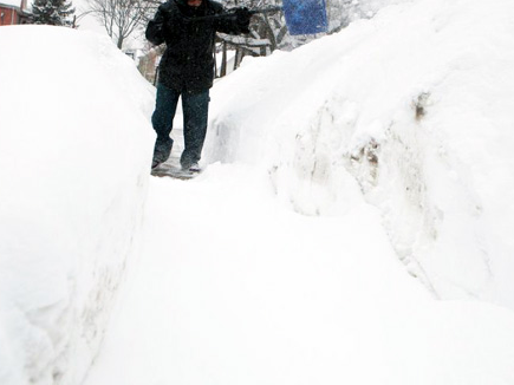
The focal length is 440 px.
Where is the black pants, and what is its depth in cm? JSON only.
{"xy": [189, 123], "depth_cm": 376.6}
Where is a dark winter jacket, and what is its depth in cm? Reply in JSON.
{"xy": [189, 41], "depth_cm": 368.4}
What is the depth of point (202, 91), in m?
3.756
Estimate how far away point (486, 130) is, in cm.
191.1
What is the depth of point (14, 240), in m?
1.222
